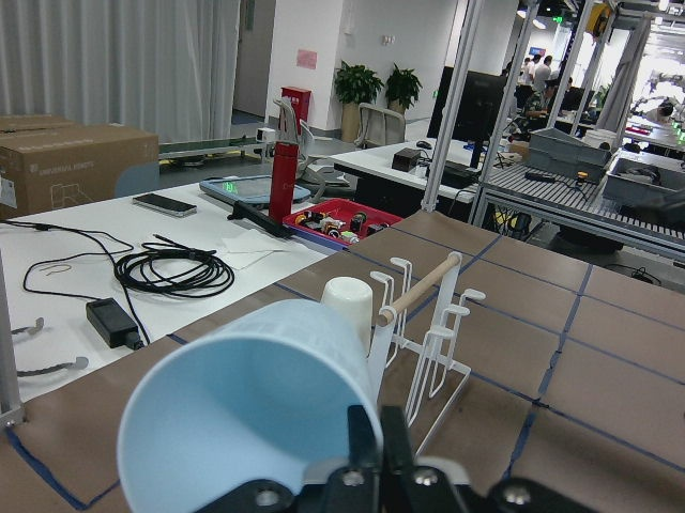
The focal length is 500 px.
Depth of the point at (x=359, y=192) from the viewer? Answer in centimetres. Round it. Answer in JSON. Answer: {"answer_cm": 229}
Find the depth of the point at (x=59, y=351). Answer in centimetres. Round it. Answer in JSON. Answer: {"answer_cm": 75}
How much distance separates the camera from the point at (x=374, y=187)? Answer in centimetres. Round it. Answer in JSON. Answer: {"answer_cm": 223}
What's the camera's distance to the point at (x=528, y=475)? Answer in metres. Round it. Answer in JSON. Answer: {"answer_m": 0.58}
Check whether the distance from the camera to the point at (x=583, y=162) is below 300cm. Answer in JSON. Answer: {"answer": true}
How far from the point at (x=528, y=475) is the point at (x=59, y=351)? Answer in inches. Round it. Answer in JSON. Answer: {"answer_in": 27}
